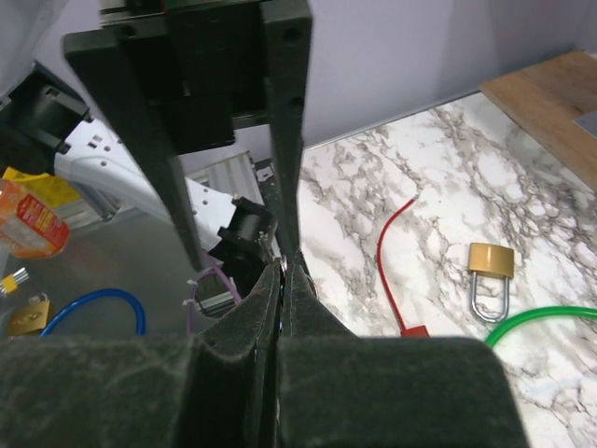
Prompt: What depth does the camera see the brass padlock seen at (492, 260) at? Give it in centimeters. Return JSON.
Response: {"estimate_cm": 50.0}

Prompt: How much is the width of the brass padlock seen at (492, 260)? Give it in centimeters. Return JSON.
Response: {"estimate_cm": 4.8}

